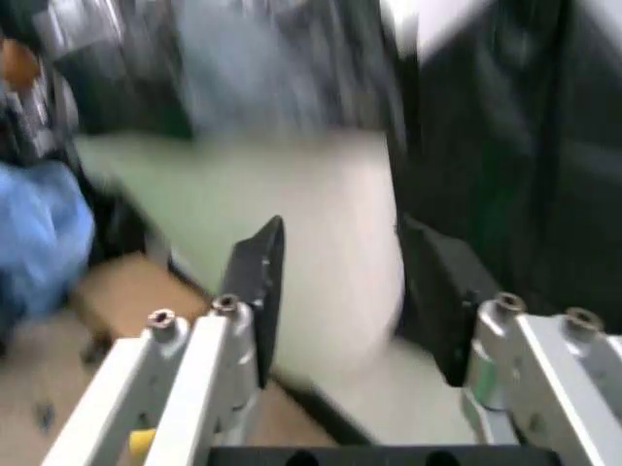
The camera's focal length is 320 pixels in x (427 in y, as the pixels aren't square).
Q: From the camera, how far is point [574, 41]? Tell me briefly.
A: Somewhere near 298 mm.
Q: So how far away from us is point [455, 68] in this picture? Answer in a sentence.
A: It's about 364 mm away.
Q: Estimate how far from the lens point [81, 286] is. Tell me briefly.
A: 707 mm.
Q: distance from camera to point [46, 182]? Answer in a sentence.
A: I'd estimate 652 mm.
